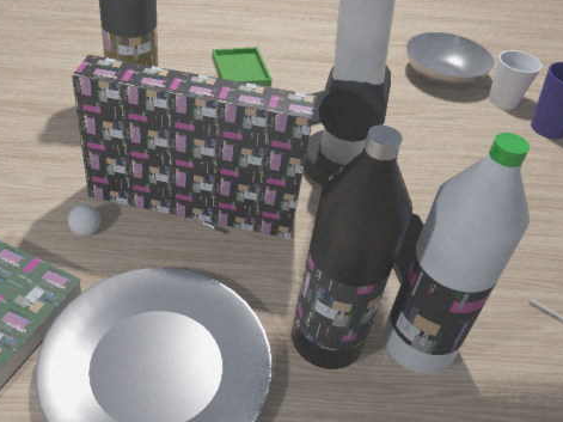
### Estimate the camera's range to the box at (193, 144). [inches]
30.7 inches

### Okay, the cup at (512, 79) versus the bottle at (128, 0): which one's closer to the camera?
the bottle

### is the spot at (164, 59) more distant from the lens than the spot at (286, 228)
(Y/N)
Y

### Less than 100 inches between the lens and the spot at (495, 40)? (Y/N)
Y

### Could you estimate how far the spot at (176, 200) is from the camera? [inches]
33.6 inches

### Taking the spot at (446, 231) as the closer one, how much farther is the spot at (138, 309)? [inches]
5.8 inches

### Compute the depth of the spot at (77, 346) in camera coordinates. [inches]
27.5 inches

